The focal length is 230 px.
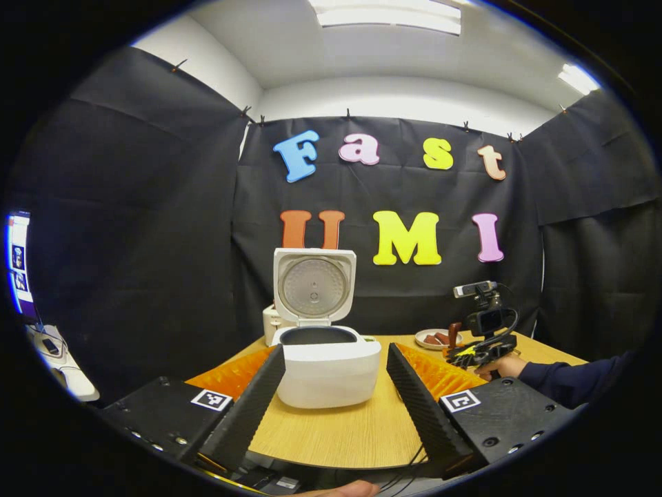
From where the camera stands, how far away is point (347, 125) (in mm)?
1083

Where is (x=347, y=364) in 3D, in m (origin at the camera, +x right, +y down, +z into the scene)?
(0.026, 0.233, 0.339)

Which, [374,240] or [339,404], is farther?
[374,240]

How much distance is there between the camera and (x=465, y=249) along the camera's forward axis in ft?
3.12

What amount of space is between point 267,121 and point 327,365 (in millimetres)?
1527

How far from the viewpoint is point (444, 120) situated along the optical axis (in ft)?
3.46

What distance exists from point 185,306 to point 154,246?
0.31 metres

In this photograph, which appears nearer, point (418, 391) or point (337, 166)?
point (418, 391)

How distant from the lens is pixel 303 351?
0.36 metres

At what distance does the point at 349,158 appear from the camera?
1062 mm

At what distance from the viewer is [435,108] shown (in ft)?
3.64

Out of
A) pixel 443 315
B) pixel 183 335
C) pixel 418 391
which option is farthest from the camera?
pixel 443 315

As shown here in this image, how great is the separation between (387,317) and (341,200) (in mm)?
673

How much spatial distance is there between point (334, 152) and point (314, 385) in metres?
1.14

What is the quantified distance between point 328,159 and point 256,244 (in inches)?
24.50

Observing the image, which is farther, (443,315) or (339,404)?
(443,315)

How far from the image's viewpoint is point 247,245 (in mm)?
1039

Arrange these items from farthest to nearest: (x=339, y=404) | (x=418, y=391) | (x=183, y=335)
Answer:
(x=183, y=335)
(x=339, y=404)
(x=418, y=391)

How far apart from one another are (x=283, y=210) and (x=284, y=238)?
0.16 meters

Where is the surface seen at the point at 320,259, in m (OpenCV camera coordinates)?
(-0.029, 0.033, 0.590)

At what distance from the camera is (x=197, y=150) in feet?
2.59

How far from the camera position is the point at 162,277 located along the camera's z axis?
2.201 feet

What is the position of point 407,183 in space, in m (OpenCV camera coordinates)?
(0.380, -0.373, 1.010)
